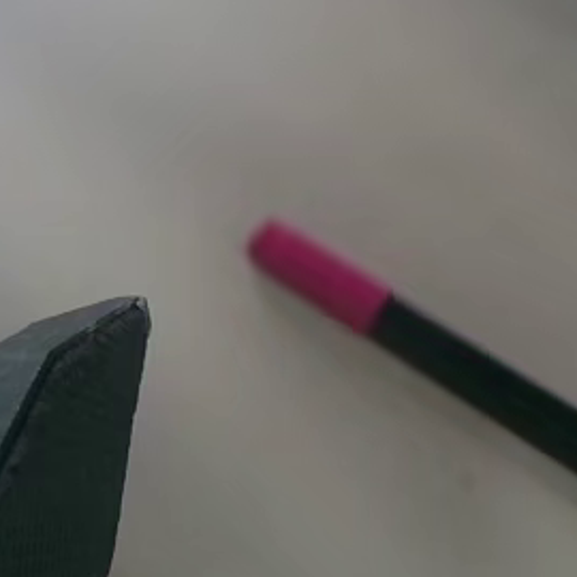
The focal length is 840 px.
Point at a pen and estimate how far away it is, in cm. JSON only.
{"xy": [494, 392], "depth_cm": 16.6}
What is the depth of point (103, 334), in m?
0.084
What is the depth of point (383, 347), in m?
0.172
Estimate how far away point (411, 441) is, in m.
0.160
